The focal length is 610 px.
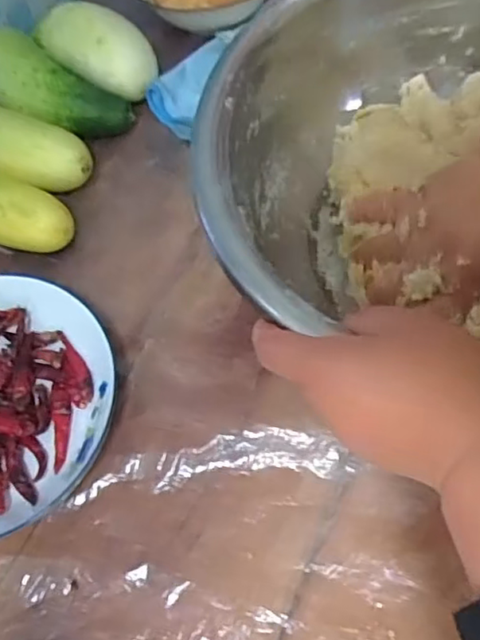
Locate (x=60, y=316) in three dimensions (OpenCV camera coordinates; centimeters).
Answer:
(-12.4, -0.2, 41.7)

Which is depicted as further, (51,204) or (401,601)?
(51,204)

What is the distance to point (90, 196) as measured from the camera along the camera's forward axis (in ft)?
1.61

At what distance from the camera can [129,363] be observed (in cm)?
42.0

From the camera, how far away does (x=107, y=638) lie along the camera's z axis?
1.104 ft

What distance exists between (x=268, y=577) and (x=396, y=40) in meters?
0.38

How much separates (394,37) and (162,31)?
21.5 centimetres

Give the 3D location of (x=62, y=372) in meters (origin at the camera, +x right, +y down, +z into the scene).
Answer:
(-0.119, 0.035, 0.405)

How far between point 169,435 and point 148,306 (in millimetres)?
101

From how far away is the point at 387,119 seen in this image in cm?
42.8

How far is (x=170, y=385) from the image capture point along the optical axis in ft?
1.35

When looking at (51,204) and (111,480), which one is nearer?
(111,480)

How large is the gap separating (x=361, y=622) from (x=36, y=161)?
38.5 cm

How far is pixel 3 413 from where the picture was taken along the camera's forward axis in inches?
15.13

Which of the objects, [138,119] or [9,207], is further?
[138,119]

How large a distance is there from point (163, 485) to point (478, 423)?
0.21 meters

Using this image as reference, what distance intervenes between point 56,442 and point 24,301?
10.6 cm

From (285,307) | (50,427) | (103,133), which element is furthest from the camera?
(103,133)

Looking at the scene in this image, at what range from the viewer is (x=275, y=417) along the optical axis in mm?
393

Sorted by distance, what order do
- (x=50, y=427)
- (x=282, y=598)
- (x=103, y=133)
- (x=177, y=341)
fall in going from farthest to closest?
(x=103, y=133) → (x=177, y=341) → (x=50, y=427) → (x=282, y=598)

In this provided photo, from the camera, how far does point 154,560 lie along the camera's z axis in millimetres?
357

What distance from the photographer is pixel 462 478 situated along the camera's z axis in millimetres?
233

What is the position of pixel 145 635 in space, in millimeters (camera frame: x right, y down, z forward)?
(-54, 181, 338)
